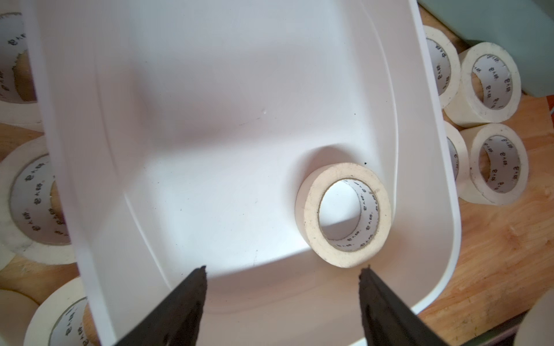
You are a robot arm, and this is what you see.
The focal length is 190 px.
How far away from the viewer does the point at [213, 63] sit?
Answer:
~240 mm.
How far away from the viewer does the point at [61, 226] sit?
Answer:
~201 mm.
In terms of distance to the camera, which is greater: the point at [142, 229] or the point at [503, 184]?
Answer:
The point at [503, 184].
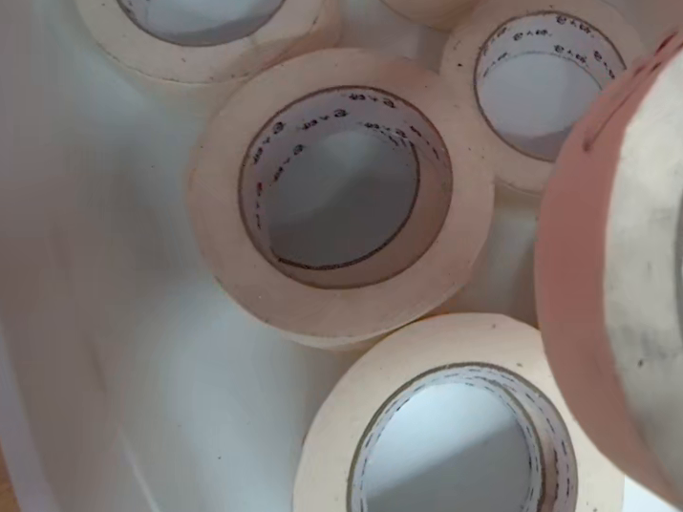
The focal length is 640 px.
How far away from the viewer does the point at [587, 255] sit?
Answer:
~126 mm.
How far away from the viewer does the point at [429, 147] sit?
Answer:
~280 mm.
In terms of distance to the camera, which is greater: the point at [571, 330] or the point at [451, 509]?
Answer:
The point at [451, 509].
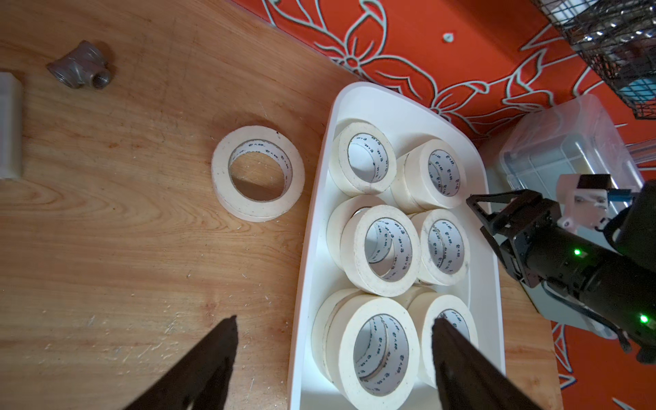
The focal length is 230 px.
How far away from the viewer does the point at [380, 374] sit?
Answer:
~294 mm.
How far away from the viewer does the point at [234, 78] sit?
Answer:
~344 mm.
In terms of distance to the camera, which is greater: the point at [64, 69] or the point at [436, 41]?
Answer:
The point at [436, 41].
